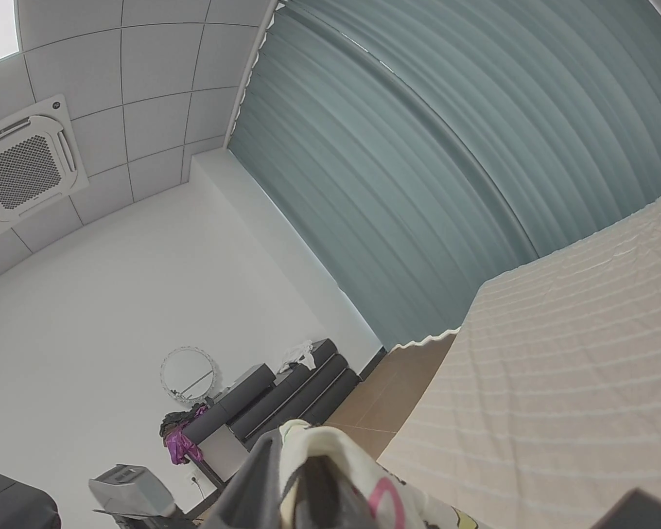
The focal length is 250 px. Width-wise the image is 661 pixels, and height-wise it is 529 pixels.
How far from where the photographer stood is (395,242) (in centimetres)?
201.7

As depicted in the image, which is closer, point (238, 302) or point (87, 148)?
point (87, 148)

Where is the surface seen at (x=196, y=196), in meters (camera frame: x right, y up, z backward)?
(-1.511, 0.835, -2.628)

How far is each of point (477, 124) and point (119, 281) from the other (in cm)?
299.0

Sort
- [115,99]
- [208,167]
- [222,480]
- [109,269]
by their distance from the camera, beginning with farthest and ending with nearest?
[208,167] > [109,269] > [222,480] > [115,99]

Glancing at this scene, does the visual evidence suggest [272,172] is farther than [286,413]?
Yes

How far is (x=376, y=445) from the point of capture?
4.368ft

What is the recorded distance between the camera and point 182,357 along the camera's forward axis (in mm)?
1853

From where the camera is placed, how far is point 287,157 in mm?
2277

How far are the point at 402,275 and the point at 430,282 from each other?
0.783 feet

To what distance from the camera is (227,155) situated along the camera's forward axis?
2664 mm

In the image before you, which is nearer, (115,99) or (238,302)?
(115,99)

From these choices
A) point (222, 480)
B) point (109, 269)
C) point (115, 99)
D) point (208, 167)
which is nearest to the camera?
point (115, 99)

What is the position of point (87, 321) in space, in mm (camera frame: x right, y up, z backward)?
(-2108, -435, -1522)

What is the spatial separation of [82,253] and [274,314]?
207.5cm

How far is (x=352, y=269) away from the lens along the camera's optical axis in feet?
7.925

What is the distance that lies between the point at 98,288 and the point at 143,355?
0.784 m

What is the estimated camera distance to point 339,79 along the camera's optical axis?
163.3cm

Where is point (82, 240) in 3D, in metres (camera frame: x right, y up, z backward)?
(-2.404, 0.333, -1.752)

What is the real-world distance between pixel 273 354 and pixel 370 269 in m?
1.227

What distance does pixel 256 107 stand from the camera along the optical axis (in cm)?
218.9

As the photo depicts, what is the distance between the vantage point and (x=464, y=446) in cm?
55.3

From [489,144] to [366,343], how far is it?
2.012m
